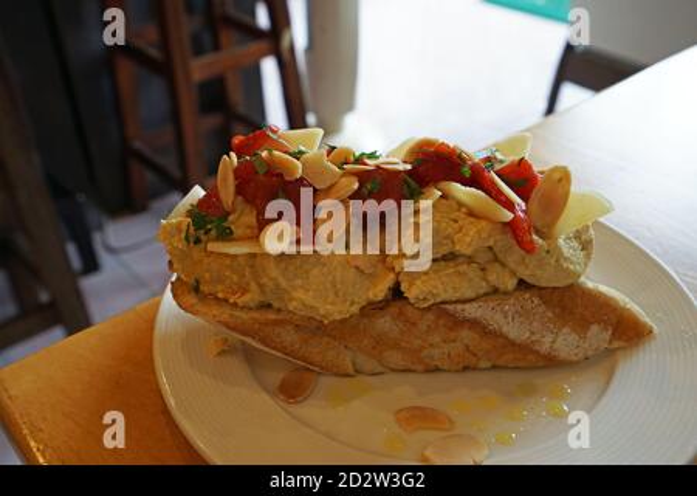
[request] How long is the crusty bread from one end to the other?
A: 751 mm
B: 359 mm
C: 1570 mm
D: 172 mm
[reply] D
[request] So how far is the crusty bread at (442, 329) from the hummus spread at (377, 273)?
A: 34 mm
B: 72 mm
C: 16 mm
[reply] A
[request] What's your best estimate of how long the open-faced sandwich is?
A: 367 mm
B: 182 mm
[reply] B
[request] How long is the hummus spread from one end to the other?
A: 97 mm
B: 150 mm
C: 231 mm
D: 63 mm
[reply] B
